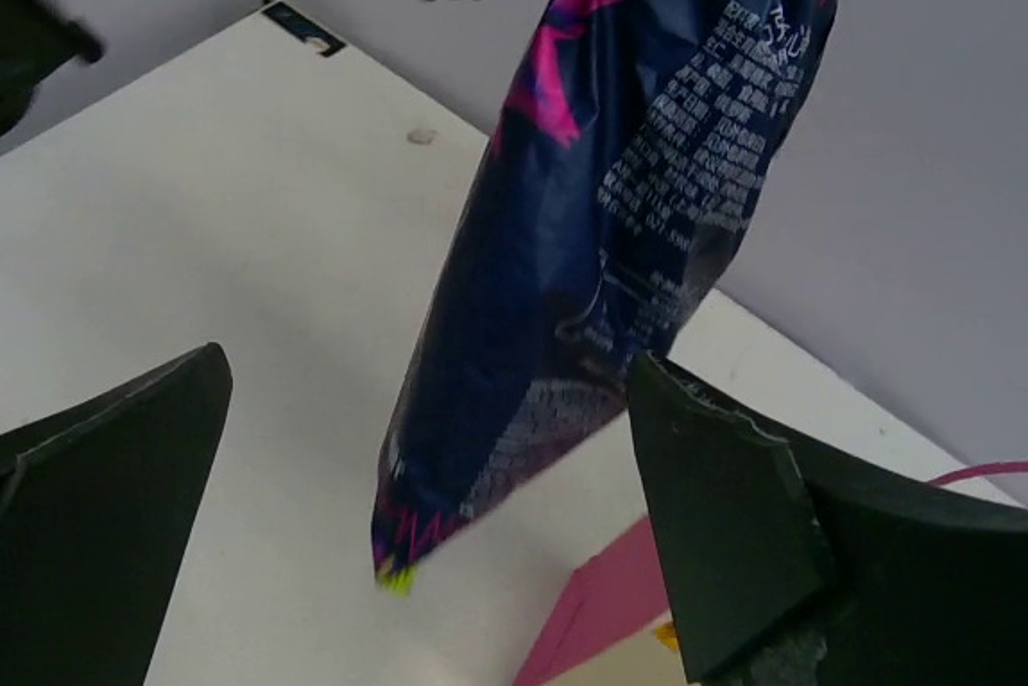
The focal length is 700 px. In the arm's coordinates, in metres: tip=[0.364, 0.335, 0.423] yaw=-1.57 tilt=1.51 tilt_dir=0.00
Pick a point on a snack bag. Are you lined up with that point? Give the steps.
Snack bag: at (663, 81)
Where the gripper would land if lowered straight down: (411, 488)
Gap right in the picture ≈ 0.056 m
Gap up in the picture ≈ 0.071 m
Picture right, in the arm's axes = (cos(yaw), sin(yaw)) = (cos(-1.57), sin(-1.57)) = (0.001, -1.000)
Picture up, in the arm's axes = (-sin(yaw), cos(yaw)) = (1.000, 0.001)
Move = gap right × picture right + gap up × picture up = 0.056 × (0.001, -1.000) + 0.071 × (1.000, 0.001) = (0.071, -0.056) m
Target = tip + move = (0.364, 0.335) + (0.071, -0.056) = (0.435, 0.279) m
Length of the move = √(0.071² + (-0.056)²) = 0.090 m
Lined up (within 0.02 m)? 0.090 ≥ 0.02, so no
